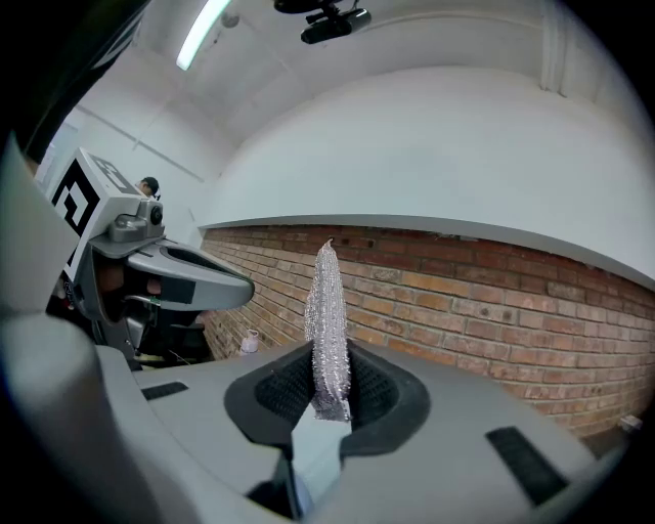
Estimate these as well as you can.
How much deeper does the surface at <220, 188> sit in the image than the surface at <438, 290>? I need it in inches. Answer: approx. 45.6 in
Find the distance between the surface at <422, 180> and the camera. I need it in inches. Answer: approx. 17.3 in
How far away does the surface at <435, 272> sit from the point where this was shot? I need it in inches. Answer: approx. 19.1 in
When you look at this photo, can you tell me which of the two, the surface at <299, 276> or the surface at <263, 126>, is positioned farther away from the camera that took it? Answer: the surface at <263, 126>
